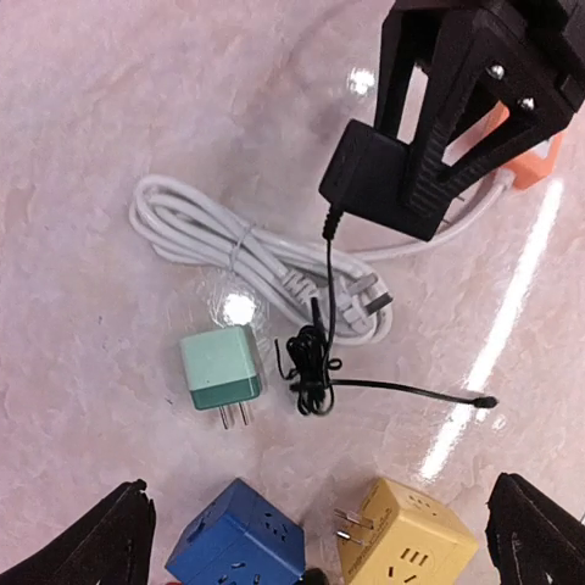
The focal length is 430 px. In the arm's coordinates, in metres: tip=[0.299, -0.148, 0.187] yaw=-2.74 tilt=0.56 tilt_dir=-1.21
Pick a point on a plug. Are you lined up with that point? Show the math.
Plug: at (219, 365)
Where the gripper would land: (312, 403)
Error right in the picture ≈ -0.053 m
Error up in the picture ≈ 0.027 m
Picture right, in the arm's axes = (cos(yaw), sin(yaw)) = (cos(-2.74), sin(-2.74)) = (-0.920, -0.391)
Picture up, in the arm's axes = (-sin(yaw), cos(yaw)) = (0.391, -0.920)
Move = error right × picture right + error up × picture up = -0.053 × (-0.920, -0.391) + 0.027 × (0.391, -0.920) = (0.059, -0.004) m
New position = tip + move = (0.299, -0.148) + (0.059, -0.004) = (0.358, -0.152) m
Distance to move = √(0.059² + (-0.004)²) = 0.059 m
Lined up (within 0.02 m)? 0.059 ≥ 0.02, so no
